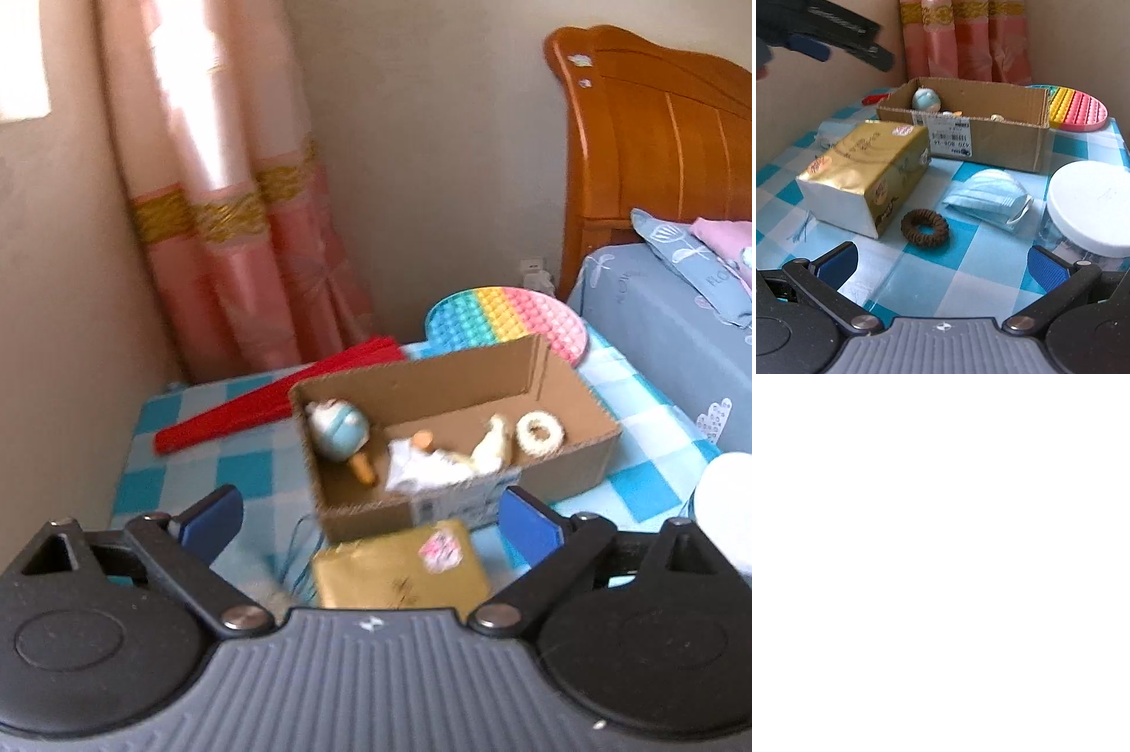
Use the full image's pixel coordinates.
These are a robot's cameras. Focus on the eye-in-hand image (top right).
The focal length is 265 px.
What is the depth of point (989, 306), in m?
0.192
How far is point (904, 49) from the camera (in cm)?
70.7
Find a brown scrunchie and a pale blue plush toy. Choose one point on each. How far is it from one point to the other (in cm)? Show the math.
Brown scrunchie: at (925, 228), depth ~ 26.2 cm
Pale blue plush toy: at (926, 99), depth ~ 40.9 cm
Gap in the image plane ~ 18.1 cm
Depth gap = 40.9 - 26.2 = 14.7 cm
Total distance = sqrt(gap in the image plane**2 + depth gap**2) = sqrt(18.1**2 + 14.7**2) = 23.3 cm
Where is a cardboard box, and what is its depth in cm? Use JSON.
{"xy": [1009, 144], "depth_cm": 30.5}
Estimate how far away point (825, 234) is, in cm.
26.3
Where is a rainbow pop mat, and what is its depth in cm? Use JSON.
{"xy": [1077, 110], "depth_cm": 44.3}
